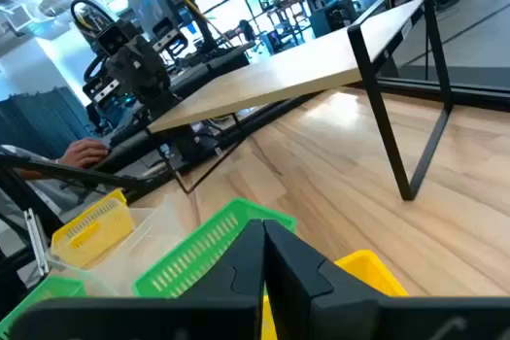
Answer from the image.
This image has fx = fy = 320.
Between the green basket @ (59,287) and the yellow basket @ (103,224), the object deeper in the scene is the yellow basket.
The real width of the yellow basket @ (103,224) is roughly 3 in.
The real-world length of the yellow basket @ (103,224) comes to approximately 6 in.
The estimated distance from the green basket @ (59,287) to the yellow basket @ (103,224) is 6 in.
